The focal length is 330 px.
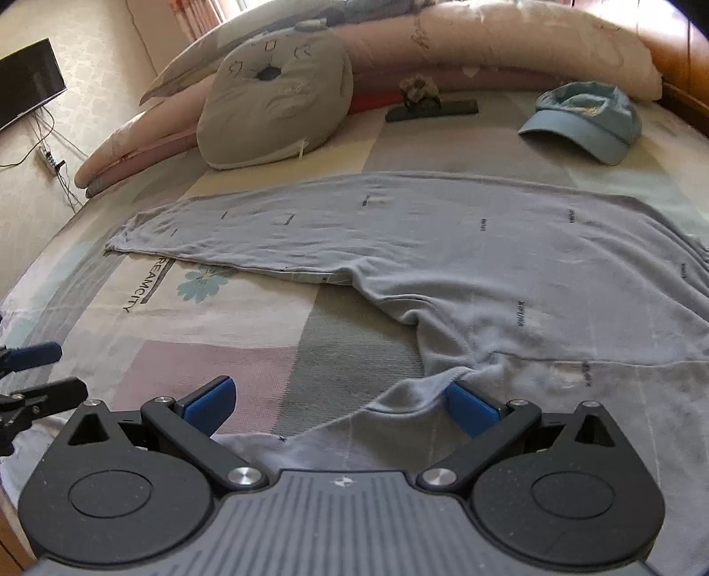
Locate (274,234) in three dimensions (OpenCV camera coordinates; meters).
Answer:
(-0.071, -0.072, 0.329)

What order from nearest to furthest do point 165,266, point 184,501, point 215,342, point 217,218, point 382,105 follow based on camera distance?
1. point 184,501
2. point 215,342
3. point 165,266
4. point 217,218
5. point 382,105

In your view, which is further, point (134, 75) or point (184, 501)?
point (134, 75)

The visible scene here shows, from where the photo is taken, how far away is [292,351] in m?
0.219

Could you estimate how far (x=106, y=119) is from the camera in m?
1.460

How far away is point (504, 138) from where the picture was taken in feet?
1.180

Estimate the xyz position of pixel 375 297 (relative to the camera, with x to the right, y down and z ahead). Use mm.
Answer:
(20, -5, 217)

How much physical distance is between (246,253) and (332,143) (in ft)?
0.890

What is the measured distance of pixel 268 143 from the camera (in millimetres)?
473

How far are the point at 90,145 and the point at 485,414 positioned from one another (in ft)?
7.506

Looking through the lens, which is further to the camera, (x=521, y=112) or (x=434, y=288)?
(x=521, y=112)

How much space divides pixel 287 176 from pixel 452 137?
9.20 inches

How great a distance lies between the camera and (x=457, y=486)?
0.174 ft

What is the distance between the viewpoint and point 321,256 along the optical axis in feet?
0.913

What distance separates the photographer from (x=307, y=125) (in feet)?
1.500

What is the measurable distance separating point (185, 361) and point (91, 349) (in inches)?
6.53

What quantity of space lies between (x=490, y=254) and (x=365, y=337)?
0.112 m

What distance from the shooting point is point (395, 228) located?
0.278m

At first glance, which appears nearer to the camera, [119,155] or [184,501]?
[184,501]

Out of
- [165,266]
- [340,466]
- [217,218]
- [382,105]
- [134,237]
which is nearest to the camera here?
[340,466]

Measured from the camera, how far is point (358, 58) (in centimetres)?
52.2

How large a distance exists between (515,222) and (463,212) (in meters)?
0.047

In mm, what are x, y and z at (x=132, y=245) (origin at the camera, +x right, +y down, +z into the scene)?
(-332, -93, 435)
